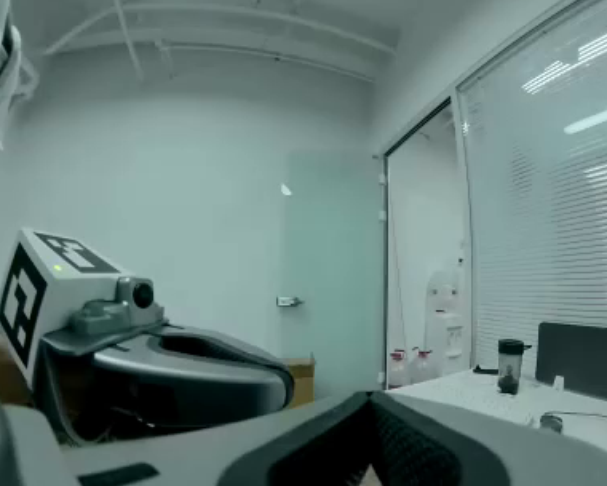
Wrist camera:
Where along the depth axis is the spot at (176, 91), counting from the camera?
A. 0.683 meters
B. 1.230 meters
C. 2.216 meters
C
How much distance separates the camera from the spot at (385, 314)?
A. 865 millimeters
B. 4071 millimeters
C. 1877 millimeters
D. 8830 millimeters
C
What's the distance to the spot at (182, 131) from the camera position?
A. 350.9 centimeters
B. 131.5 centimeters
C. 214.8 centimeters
C
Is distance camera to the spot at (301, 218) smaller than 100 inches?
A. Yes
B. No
A
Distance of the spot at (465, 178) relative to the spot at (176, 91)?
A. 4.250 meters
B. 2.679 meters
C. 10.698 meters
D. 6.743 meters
B
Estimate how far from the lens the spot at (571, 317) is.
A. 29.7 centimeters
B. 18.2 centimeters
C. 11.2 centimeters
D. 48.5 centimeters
D
